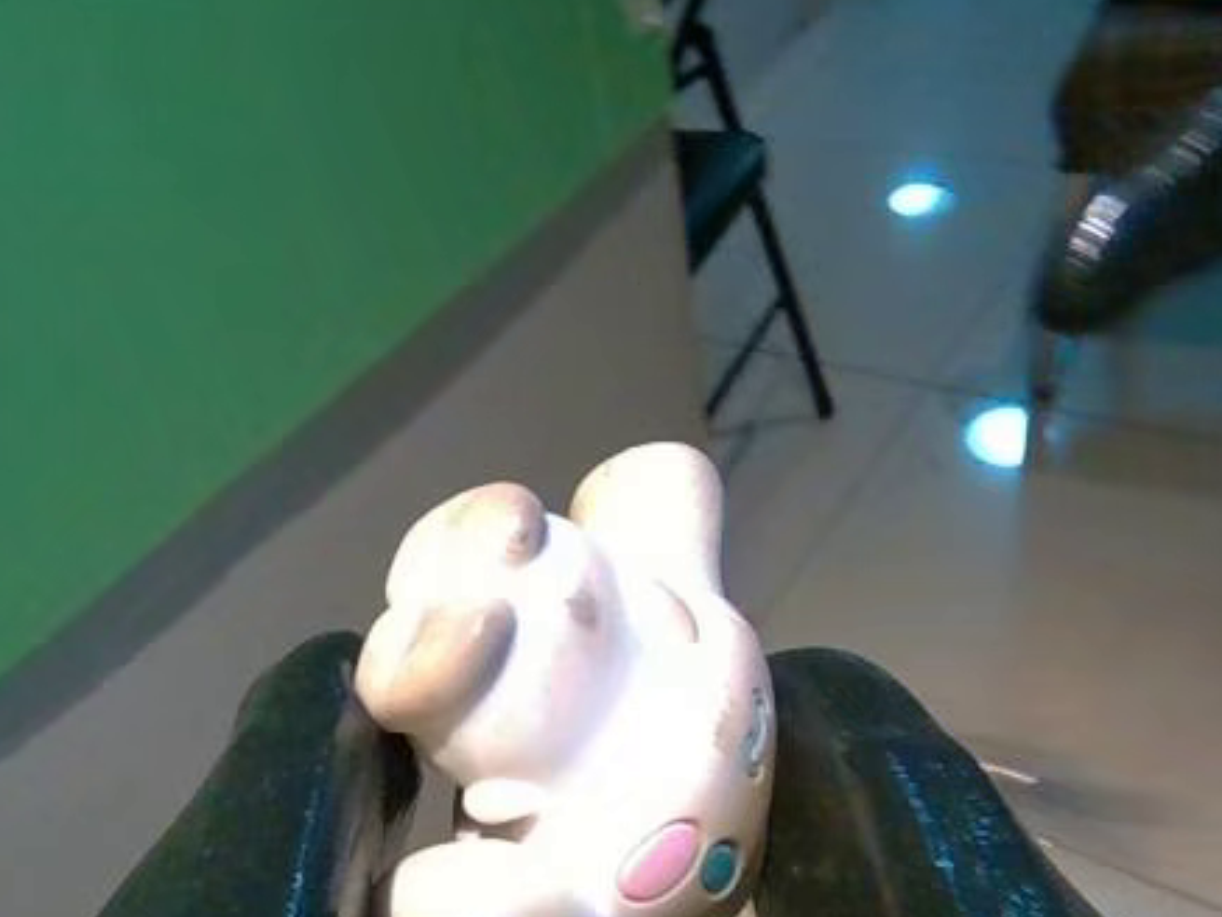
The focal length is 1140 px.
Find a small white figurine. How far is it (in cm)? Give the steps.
Position in the image: (574, 739)
Edge pixels: (418, 750), (773, 707)
Size in the image = √((773 - 418)² + (750 - 707)²) = 358 px
Actual size ≈ 2.7 cm
Depth = focal length × actual size / size in the image = 1140 × 2.7 / 358 = 8.6 cm
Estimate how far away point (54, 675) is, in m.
0.520
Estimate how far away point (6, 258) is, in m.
0.431
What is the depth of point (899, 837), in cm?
7.0
